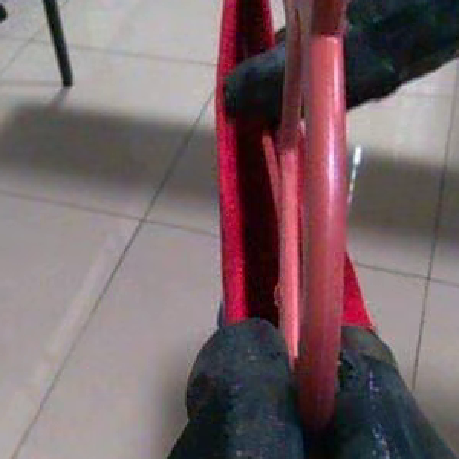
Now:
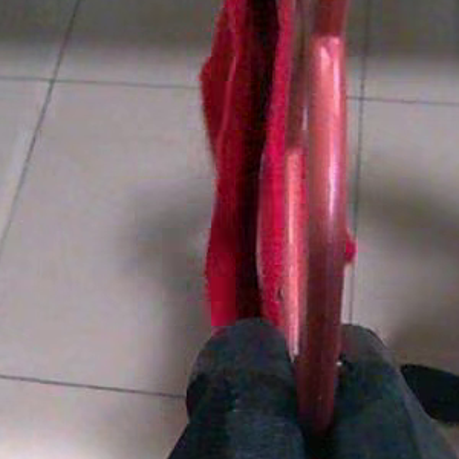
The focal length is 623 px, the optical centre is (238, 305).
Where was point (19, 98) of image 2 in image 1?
[109, 231]
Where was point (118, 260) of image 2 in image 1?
[171, 396]
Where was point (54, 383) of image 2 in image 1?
out of view
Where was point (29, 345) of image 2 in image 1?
out of view
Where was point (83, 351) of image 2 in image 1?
out of view
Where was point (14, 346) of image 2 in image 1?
out of view
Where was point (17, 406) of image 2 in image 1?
out of view
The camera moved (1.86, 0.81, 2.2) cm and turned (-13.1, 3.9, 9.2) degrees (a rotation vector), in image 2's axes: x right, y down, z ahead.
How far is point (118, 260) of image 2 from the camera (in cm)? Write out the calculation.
Match in image 1: (171, 396)
Lens distortion: small
Without the rotation = (171, 396) rotated by (13.1, -3.9, -9.2) degrees = (133, 267)
Shift in x = 133 - 118 = 15 px
Pixels from centre = 133 - 238 = -105 px
Depth = (focal length * move right - pixels from centre * move ahead) / shift = (623 * 1.86 - (-105) * 2.2) / 15 = (1158.78 - (-231)) / 15 = 1389.78 / 15 = 92.7 cm
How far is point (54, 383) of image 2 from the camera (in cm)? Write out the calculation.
Match in image 1: out of view, so can't triangulate
Estimated depth ≈ 87.9 cm
